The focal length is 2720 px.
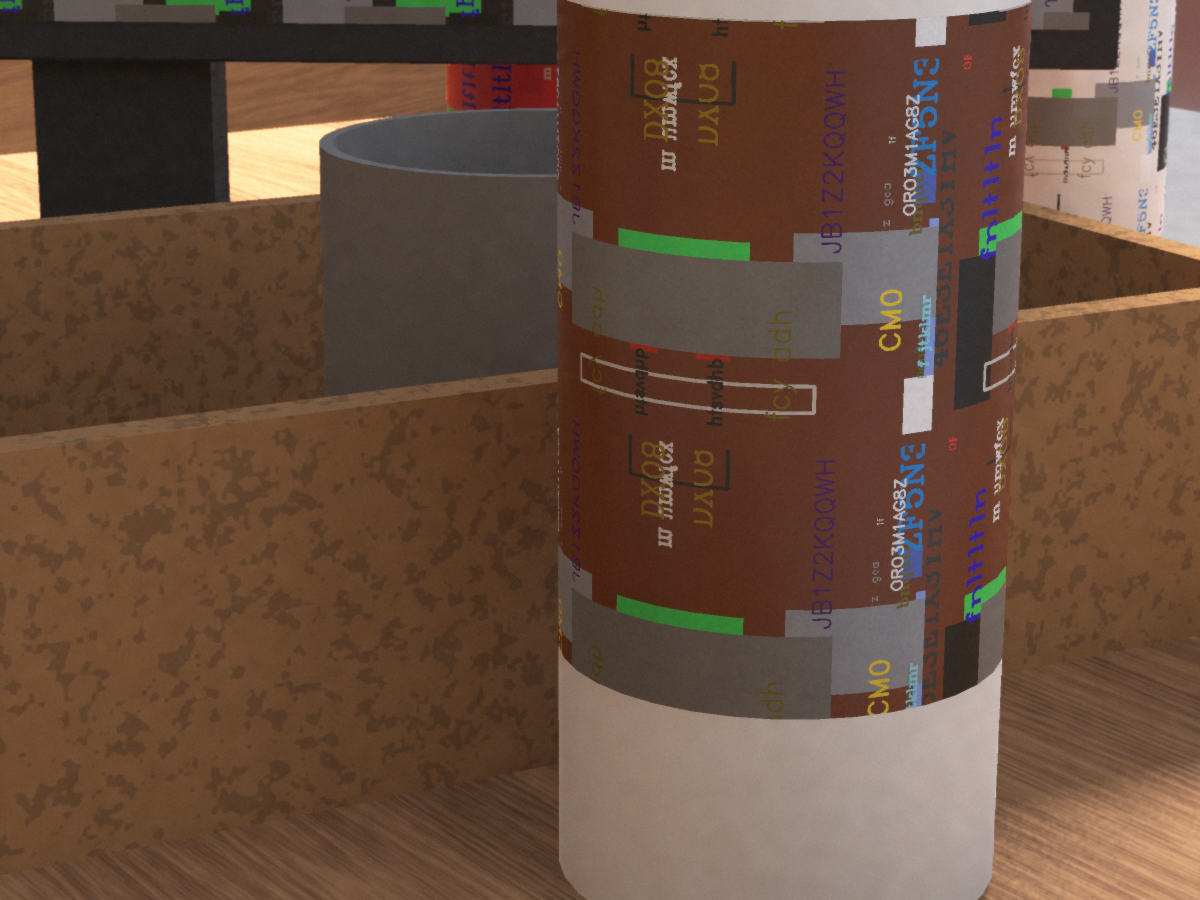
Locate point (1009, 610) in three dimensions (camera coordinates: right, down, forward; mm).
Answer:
(85, 33, 563)

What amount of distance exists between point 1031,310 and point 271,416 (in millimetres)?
169

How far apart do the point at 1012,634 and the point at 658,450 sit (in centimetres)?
16.3

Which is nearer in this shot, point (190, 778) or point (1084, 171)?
point (190, 778)

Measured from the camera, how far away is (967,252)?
421 mm

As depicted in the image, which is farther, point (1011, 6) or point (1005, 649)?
point (1005, 649)

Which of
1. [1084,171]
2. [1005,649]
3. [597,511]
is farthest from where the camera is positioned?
[1084,171]

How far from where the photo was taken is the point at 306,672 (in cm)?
48.8

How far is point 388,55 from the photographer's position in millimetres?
816

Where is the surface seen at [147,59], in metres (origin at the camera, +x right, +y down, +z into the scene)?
(-0.136, -0.118, 0.820)

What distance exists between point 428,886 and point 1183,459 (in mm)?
202

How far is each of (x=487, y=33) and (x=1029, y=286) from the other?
0.722ft

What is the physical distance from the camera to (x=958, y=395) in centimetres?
42.7

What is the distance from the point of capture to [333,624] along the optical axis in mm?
488

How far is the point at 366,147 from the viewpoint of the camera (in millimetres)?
600

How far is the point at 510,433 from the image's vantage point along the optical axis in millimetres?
496

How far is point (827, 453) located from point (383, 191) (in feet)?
0.519

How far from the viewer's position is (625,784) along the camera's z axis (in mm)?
446

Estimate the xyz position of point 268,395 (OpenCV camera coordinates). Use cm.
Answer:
(-8.3, -1.4, 68.1)

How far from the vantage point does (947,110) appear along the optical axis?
412 millimetres

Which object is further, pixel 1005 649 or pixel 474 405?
pixel 1005 649

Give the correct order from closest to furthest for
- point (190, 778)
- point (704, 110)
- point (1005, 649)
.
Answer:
point (704, 110), point (190, 778), point (1005, 649)

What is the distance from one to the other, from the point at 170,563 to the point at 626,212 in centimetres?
10.9
